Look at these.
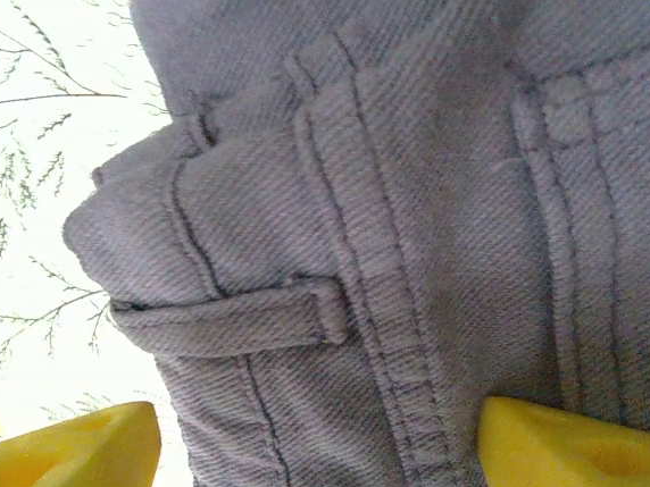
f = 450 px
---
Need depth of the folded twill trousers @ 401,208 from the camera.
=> roughly 71 mm
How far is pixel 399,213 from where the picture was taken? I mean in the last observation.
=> roughly 71 mm
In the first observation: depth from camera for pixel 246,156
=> roughly 74 mm
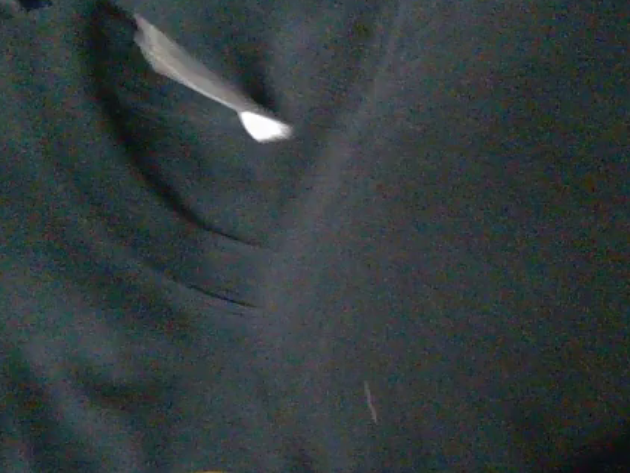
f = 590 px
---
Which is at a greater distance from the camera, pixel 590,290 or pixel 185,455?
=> pixel 185,455
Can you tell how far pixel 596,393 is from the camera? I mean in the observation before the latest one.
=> roughly 81 mm
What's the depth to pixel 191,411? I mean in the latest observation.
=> roughly 197 mm
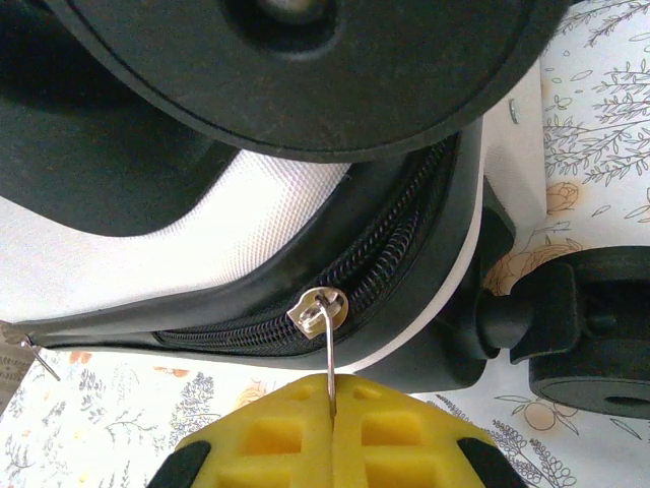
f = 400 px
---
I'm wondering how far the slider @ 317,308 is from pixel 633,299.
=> roughly 96 mm
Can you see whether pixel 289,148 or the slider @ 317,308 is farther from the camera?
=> the slider @ 317,308
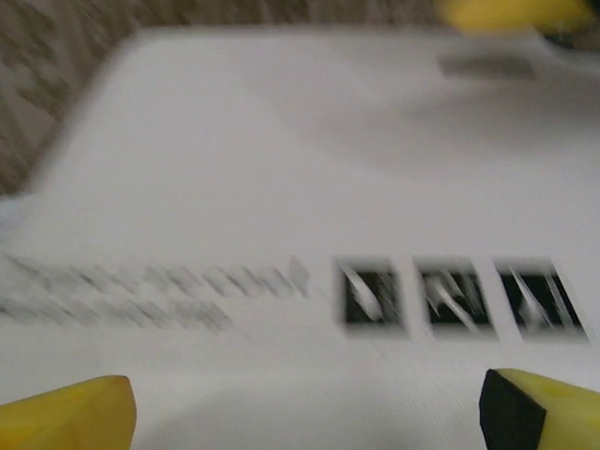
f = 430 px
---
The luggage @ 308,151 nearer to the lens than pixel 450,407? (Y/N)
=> N
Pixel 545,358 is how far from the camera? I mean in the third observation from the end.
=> roughly 77 mm
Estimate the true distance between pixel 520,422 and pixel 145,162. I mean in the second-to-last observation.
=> roughly 172 mm
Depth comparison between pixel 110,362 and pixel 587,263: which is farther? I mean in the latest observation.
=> pixel 587,263
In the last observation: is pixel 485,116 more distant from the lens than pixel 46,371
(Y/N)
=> Y
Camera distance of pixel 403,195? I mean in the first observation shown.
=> roughly 70 mm
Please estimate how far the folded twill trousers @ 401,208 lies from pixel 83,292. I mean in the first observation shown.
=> roughly 126 mm
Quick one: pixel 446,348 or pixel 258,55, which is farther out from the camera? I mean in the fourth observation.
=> pixel 258,55
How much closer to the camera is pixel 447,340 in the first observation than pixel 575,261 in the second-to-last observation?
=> 48 mm
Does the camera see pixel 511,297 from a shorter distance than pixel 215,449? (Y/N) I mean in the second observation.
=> Y
